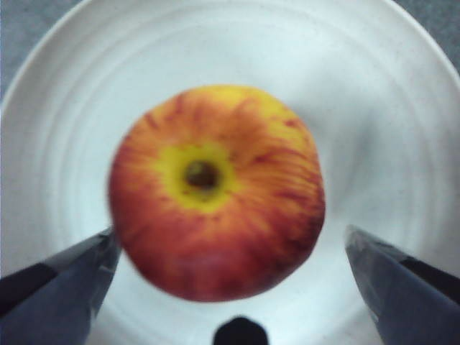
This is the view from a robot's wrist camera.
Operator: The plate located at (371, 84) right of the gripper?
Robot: yes
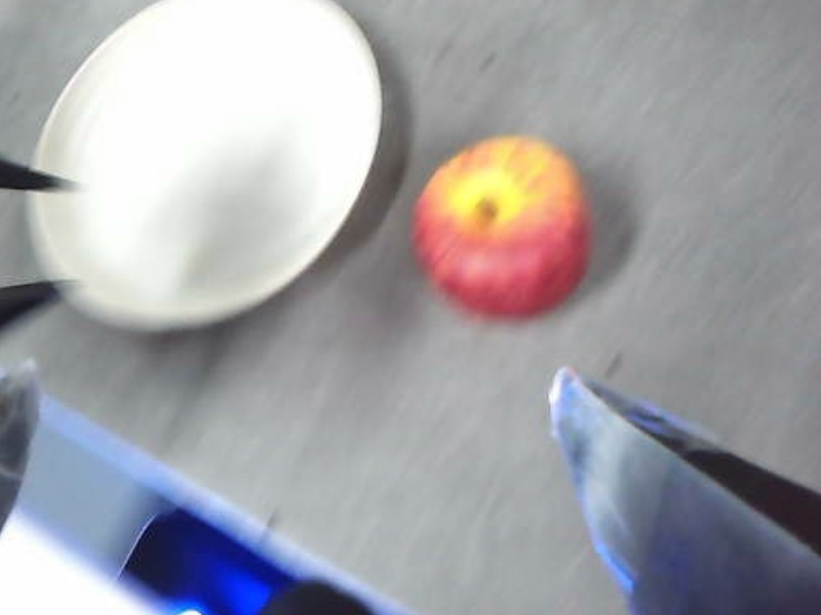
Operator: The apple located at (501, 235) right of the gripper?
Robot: yes
